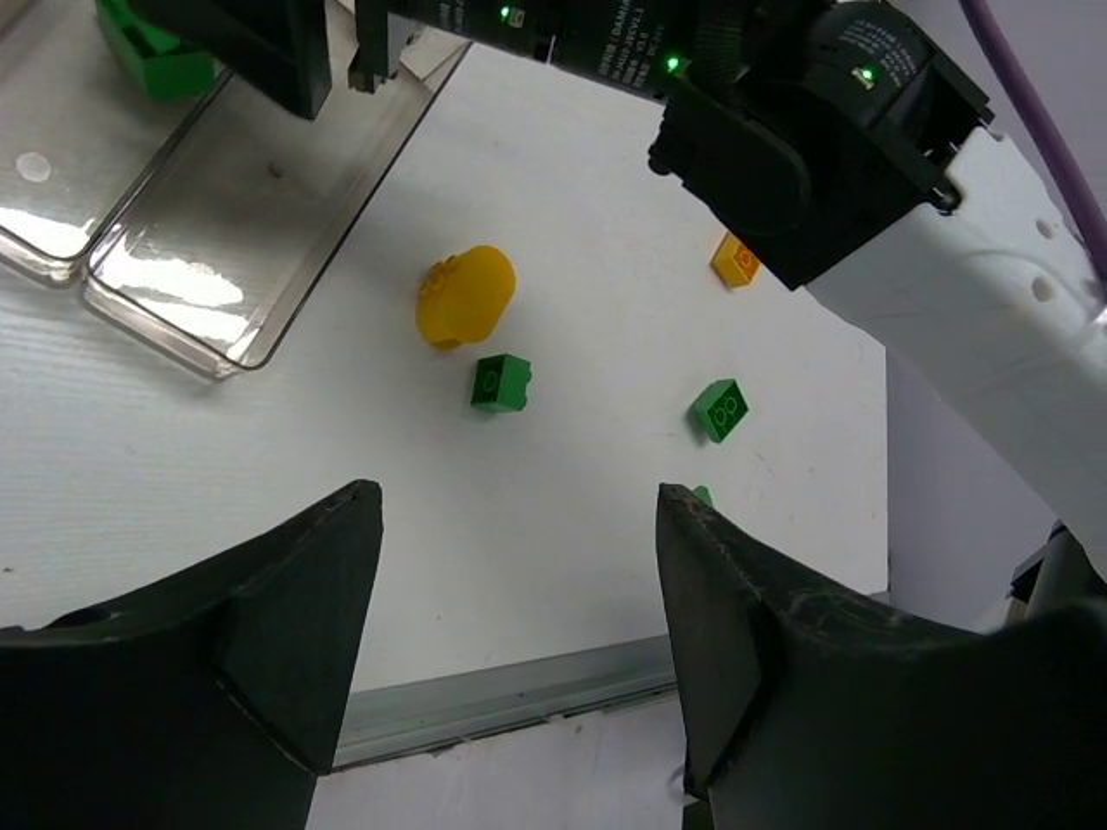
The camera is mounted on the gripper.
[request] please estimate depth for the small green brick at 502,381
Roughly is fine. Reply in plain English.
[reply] Close to 41 cm.
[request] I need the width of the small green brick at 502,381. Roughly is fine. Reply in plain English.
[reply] It's about 3 cm across.
